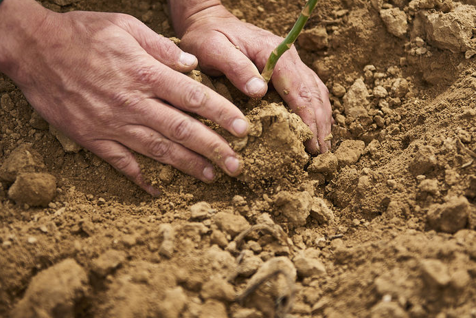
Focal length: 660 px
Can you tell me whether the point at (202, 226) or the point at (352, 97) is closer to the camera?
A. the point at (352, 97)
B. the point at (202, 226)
B. the point at (202, 226)

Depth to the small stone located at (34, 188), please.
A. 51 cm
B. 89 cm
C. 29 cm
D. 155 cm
A. 51 cm

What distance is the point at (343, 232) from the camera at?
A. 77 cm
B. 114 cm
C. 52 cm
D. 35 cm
C. 52 cm

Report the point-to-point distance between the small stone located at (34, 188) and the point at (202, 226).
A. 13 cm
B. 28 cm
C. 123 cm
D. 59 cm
A. 13 cm

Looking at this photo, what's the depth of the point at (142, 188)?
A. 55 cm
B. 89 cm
A. 55 cm

